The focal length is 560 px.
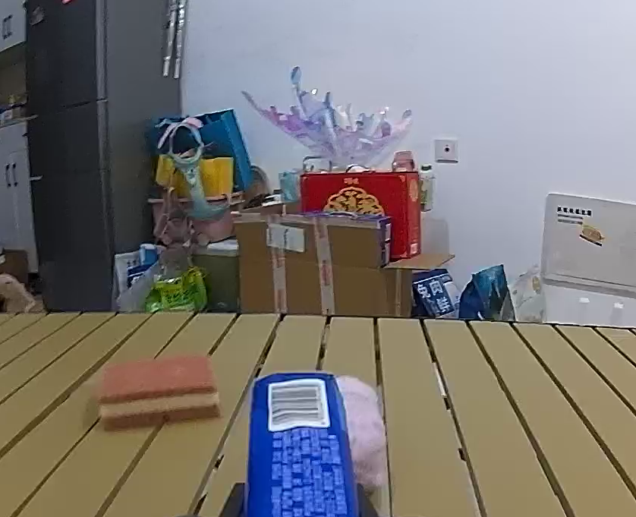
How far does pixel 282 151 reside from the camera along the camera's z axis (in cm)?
237.9

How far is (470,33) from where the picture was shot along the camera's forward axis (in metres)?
2.029

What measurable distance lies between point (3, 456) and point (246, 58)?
92.44 inches

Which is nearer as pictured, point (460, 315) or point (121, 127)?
point (460, 315)

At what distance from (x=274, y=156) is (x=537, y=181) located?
1085 mm

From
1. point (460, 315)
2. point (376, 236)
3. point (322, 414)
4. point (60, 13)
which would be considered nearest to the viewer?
point (322, 414)

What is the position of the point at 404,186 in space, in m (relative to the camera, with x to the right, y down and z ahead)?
(0.275, -0.236, 1.800)

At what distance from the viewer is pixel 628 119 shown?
1821 millimetres

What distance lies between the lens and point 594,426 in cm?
42.4

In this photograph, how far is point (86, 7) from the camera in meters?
2.108

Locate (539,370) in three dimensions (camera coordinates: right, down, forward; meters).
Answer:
(0.233, 0.110, 0.552)

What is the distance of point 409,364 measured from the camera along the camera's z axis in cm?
57.5

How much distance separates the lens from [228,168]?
7.610 ft

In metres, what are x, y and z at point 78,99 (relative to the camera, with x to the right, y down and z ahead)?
(-1.006, -0.718, 2.217)

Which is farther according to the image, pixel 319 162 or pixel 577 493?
pixel 319 162

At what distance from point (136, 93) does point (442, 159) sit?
1.335m

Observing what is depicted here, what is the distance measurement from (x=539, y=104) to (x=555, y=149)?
181 millimetres

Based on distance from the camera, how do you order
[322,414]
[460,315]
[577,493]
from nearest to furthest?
[322,414] < [577,493] < [460,315]

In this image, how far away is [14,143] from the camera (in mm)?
2835

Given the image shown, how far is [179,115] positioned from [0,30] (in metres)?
1.350

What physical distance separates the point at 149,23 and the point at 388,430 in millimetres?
2458

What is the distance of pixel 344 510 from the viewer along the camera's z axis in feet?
0.329

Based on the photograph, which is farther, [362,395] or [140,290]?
[140,290]
